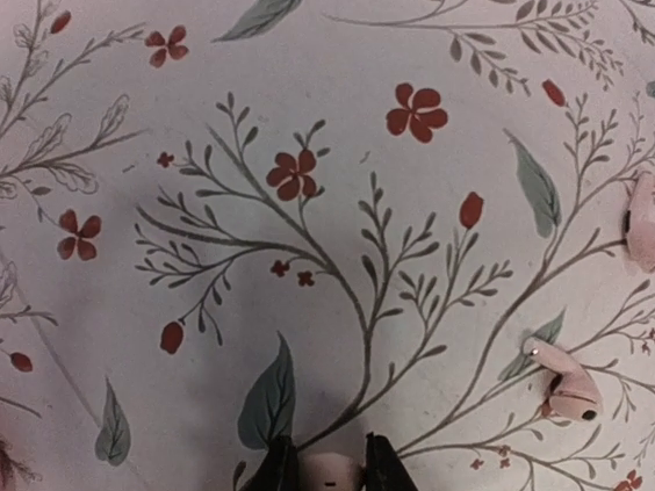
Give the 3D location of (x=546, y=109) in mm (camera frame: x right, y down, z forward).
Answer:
(65, -41, 102)

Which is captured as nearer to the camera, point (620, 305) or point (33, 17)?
point (33, 17)

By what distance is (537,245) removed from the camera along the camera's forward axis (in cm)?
10.1

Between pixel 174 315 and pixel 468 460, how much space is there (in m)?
0.092

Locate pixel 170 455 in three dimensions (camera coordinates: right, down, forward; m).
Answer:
(-0.043, 0.056, 0.091)

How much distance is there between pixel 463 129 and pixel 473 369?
6.5cm

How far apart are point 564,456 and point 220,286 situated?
123 millimetres

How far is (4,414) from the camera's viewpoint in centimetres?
8.5

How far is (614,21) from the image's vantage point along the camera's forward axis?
106 millimetres

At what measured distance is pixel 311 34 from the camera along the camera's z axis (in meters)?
0.094

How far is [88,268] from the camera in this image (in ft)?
0.290

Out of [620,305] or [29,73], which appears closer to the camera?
[29,73]

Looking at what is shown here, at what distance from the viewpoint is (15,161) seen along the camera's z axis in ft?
0.280

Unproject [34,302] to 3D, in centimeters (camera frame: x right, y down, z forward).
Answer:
(-7.9, 1.5, 8.6)

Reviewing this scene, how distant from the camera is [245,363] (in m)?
0.093

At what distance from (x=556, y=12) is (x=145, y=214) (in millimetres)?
142

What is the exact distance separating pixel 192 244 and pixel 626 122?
0.143 meters

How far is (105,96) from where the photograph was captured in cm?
8.8

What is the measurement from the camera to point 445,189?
0.322 ft

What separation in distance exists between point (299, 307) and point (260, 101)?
5.1 centimetres
